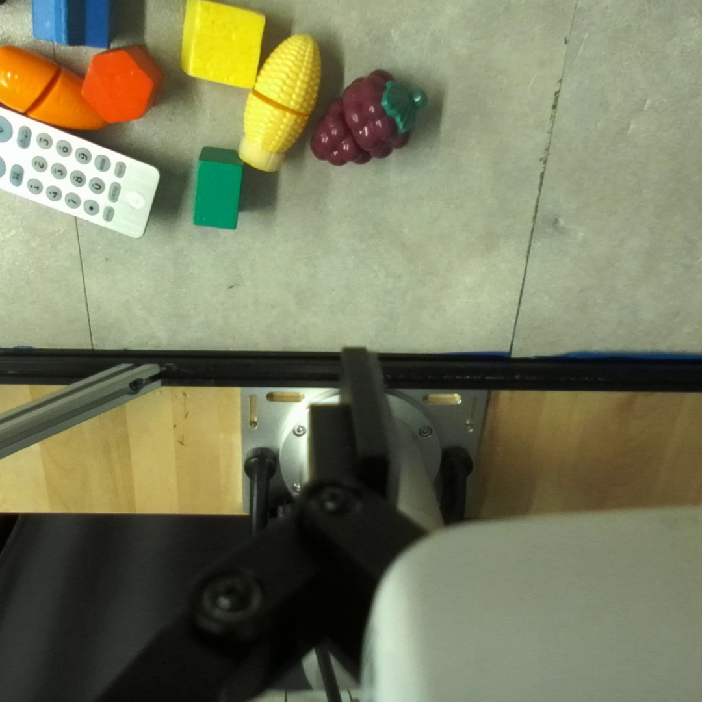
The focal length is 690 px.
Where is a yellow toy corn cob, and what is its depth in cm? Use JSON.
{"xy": [288, 81], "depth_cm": 39.0}
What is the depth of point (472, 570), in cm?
7.5
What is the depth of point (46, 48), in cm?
40.9
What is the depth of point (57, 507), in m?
0.581
